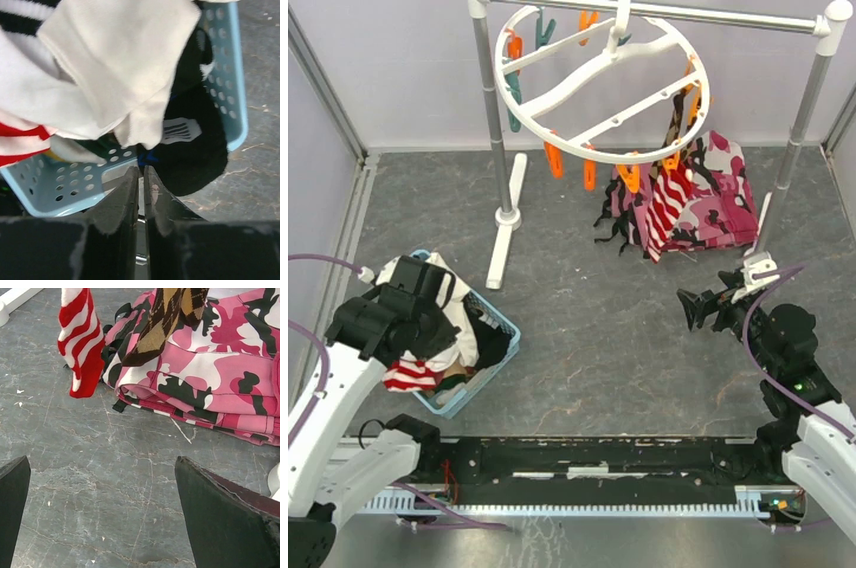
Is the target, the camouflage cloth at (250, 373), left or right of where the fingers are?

Right, as far as I can tell.

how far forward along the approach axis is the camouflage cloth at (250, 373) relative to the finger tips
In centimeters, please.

I'd say 20.0 cm.

